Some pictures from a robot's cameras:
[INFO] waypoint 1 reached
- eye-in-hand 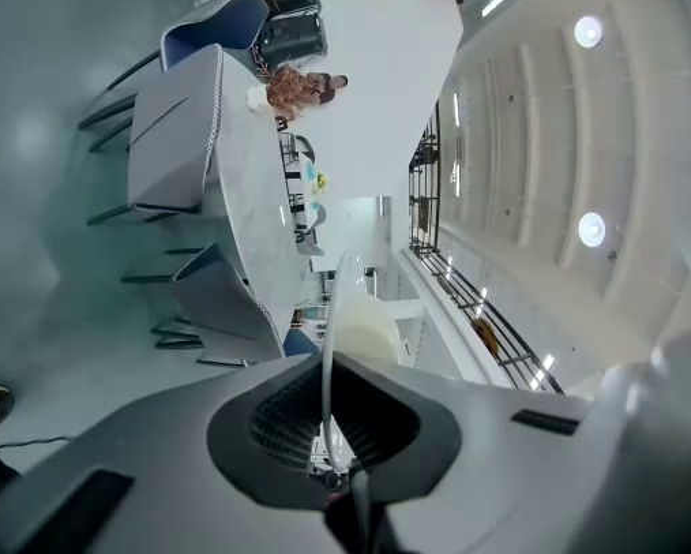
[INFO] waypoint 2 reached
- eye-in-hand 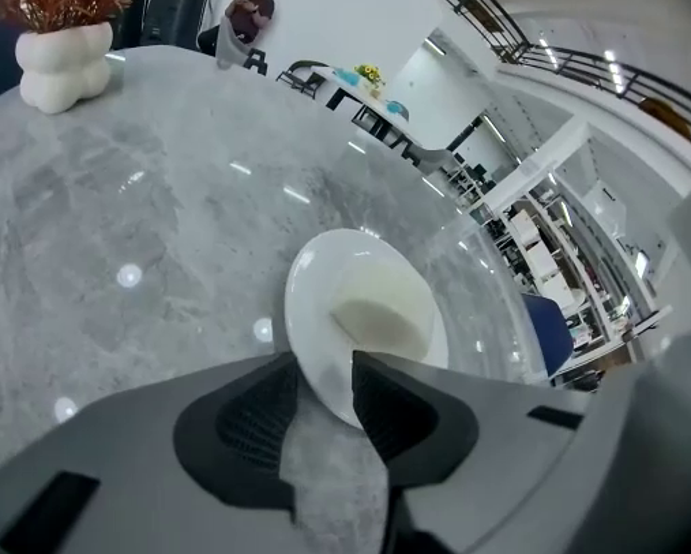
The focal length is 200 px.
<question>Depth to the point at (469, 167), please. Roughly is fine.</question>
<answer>5.2 m</answer>
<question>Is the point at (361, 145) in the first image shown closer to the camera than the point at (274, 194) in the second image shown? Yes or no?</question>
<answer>No</answer>
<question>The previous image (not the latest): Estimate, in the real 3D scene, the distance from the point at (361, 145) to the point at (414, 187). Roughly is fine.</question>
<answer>2.8 m</answer>
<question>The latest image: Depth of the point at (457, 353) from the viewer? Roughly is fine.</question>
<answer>0.2 m</answer>
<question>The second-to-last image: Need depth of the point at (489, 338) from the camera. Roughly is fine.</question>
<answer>3.1 m</answer>
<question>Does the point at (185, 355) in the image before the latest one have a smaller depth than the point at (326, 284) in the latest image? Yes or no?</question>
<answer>No</answer>
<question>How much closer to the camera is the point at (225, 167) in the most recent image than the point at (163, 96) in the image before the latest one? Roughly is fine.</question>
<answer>0.1 m</answer>
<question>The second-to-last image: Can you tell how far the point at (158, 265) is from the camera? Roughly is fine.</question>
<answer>0.9 m</answer>
